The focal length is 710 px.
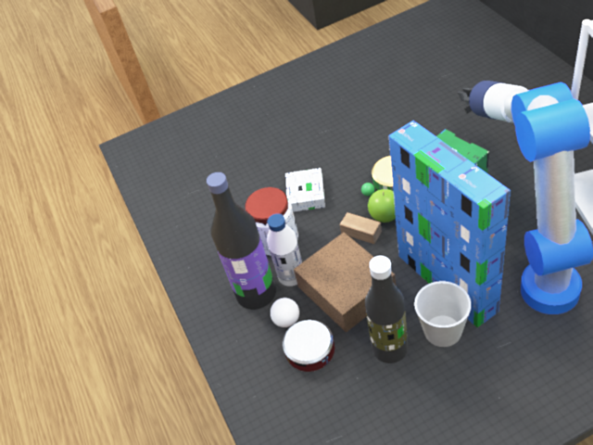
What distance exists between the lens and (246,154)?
155.8 cm

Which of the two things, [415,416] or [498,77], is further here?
[498,77]

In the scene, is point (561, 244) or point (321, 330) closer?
point (561, 244)

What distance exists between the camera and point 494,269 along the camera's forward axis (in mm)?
1091

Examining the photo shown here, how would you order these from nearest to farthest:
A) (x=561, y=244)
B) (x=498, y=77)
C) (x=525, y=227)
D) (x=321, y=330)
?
1. (x=561, y=244)
2. (x=321, y=330)
3. (x=525, y=227)
4. (x=498, y=77)

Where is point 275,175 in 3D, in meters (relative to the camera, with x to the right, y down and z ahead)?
(-0.044, -0.099, 1.499)

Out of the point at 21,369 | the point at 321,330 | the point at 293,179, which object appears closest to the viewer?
the point at 321,330

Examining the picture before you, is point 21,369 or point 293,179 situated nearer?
point 293,179

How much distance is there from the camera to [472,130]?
149.3 centimetres

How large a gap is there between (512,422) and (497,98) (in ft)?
1.814

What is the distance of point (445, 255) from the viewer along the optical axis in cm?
114.0

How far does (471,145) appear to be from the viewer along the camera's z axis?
1234mm

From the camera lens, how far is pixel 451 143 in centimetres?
124.5

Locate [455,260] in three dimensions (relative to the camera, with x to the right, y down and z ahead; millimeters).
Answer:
(251, 61, 1119)

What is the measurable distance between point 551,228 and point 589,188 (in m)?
0.307

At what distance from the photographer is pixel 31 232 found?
2.469 meters

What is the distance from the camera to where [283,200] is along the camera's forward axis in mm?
1298

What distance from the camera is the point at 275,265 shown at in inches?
50.11

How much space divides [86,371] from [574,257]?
146.8cm

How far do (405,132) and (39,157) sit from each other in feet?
6.621

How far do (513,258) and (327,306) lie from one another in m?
0.347

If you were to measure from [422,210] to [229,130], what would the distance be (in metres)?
0.640

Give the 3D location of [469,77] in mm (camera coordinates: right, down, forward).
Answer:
(391, -328, 1605)
